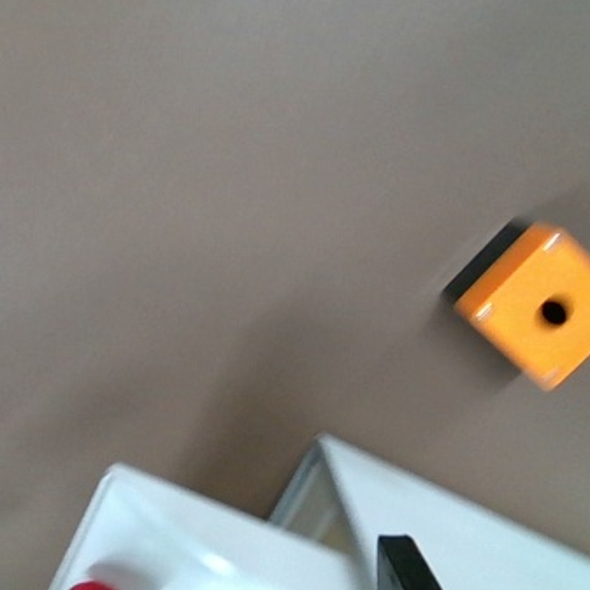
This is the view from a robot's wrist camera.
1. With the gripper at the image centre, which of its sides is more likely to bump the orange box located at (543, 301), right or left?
right
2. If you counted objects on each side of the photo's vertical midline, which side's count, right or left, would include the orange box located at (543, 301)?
right
